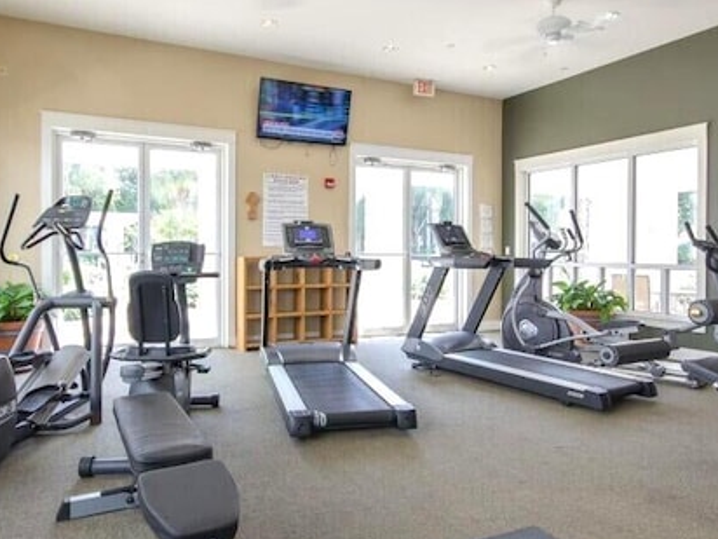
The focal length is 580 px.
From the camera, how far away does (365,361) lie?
595cm

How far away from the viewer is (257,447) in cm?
330

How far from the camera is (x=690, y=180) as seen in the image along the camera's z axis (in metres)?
6.29

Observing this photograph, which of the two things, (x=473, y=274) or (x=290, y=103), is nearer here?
(x=290, y=103)

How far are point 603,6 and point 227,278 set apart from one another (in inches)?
185

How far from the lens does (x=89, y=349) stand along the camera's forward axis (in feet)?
12.9

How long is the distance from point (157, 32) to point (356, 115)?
8.36 feet

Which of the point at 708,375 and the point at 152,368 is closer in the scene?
the point at 708,375

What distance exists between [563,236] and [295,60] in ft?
12.1

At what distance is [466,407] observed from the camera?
425cm

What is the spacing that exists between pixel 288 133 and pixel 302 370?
3345 mm

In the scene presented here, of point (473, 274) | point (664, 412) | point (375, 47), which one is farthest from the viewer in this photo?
point (473, 274)

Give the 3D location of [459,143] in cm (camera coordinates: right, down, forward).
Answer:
(139, -175, 822)

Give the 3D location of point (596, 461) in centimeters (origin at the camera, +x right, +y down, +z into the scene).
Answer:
(129, 104, 317)

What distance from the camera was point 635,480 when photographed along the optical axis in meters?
2.91

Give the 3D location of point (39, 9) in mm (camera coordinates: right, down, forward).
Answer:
(-3059, -2479, 5538)

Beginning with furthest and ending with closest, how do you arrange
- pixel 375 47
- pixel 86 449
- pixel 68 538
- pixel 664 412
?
pixel 375 47 → pixel 664 412 → pixel 86 449 → pixel 68 538

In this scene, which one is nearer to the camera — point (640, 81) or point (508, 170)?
point (640, 81)

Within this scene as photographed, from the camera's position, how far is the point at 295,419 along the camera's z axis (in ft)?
11.2

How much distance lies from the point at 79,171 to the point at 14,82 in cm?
101

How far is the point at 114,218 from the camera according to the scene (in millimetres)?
6275

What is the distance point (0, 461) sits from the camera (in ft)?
9.53

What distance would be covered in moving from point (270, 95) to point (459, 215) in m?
3.16
